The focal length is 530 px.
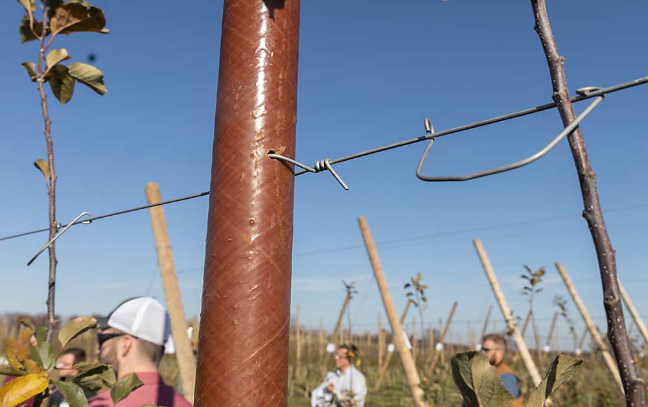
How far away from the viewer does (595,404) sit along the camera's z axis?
806 cm

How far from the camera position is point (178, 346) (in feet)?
14.9

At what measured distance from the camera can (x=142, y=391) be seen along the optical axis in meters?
2.60

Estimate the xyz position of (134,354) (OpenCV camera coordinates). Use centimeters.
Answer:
(-101, 80, 285)

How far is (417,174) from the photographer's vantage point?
2.74 feet

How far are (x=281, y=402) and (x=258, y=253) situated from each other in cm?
27

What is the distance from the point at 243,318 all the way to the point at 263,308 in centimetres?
4

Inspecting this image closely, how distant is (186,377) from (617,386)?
7365 mm

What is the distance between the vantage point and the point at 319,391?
647cm

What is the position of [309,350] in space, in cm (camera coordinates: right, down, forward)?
(-35, 354, 1291)

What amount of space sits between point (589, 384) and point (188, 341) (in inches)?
313

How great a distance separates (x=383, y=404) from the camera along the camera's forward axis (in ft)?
30.8

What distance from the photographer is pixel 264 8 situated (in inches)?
42.3

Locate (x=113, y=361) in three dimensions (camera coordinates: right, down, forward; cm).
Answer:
(-116, 87, 295)

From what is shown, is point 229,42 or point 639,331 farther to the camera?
point 639,331

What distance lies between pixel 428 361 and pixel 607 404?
5029 mm

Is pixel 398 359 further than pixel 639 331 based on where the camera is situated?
Yes

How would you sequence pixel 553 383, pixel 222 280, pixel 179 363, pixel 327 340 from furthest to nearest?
pixel 327 340 > pixel 179 363 > pixel 222 280 > pixel 553 383

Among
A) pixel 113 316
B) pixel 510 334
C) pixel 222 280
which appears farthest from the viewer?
pixel 510 334

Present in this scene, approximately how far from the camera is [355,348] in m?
6.75

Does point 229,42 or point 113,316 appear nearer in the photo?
point 229,42

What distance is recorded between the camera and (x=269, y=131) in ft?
3.30

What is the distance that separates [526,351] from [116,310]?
7.46 m
